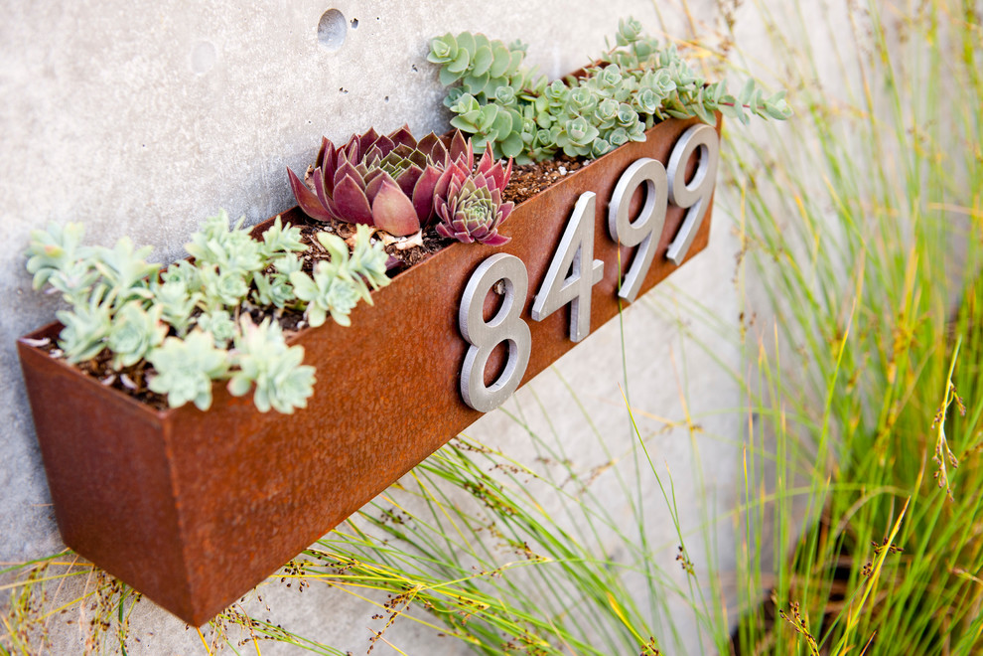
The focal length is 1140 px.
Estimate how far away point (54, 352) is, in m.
0.671
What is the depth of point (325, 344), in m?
0.683
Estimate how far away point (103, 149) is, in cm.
70.3
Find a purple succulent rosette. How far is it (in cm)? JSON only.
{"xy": [376, 179], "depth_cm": 75.7}
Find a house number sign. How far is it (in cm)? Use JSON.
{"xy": [583, 263], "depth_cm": 87.4}
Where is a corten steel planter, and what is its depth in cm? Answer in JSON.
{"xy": [321, 453], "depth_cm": 70.9}
